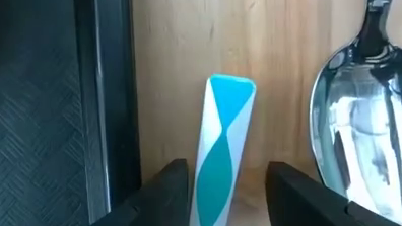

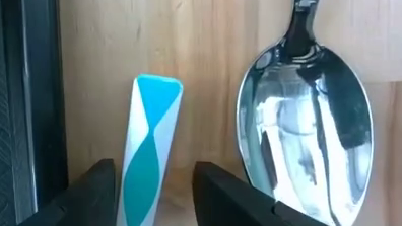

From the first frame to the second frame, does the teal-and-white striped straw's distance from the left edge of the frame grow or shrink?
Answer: shrink
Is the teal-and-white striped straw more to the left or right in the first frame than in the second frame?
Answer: right
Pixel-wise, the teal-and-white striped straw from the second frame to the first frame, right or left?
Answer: right
